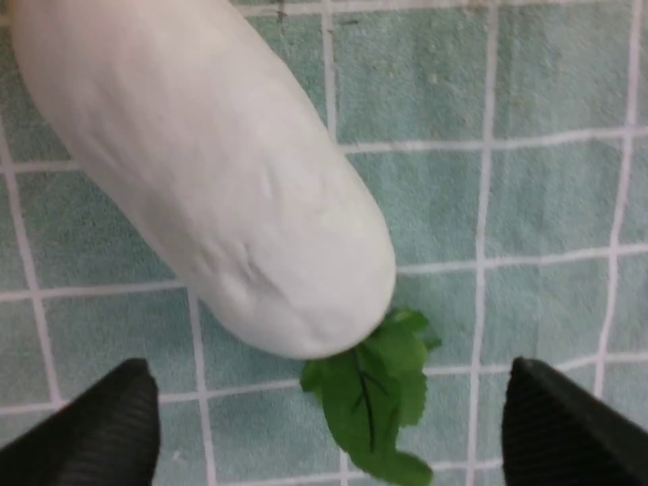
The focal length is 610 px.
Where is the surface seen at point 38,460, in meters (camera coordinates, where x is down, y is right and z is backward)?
(0.028, -0.037, -0.079)

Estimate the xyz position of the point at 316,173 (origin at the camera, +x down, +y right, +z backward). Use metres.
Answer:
(-0.016, -0.002, -0.141)

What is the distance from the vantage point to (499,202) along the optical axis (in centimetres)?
19.6

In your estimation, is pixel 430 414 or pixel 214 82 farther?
pixel 430 414

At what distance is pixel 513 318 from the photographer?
0.210 metres

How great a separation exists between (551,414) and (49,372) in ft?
0.527

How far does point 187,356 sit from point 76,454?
0.120m

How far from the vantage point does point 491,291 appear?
0.676 feet

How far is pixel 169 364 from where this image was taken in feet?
0.659

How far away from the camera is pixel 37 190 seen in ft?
0.586

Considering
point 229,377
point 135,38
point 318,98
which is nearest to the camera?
point 135,38

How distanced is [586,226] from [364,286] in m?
0.093

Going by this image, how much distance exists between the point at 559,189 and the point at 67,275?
0.516ft

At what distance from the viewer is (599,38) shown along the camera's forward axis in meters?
0.183

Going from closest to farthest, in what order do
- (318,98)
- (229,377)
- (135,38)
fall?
(135,38) → (318,98) → (229,377)

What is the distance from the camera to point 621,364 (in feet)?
0.727

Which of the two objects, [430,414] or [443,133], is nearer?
[443,133]

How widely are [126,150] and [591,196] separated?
0.146m

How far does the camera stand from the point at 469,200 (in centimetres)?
19.5

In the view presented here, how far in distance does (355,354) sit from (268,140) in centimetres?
7.7

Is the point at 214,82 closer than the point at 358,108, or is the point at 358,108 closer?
the point at 214,82

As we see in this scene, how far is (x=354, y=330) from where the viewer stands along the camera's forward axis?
0.523ft

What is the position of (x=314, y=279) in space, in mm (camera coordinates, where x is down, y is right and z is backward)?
(9, -2, -144)
